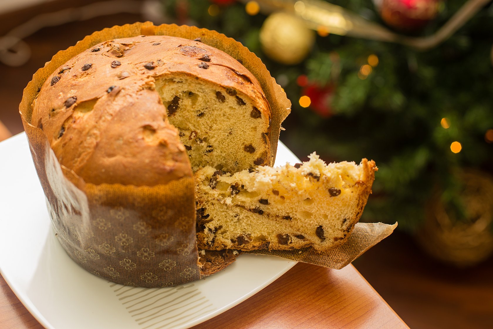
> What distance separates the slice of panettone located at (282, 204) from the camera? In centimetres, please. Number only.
51.7
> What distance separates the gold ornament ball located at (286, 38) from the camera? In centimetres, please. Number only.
68.6
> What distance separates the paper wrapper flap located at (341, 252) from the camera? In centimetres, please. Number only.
53.0
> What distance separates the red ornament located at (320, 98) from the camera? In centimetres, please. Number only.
71.9
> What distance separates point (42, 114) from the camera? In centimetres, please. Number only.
49.3
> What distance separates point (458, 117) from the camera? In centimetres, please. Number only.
67.7
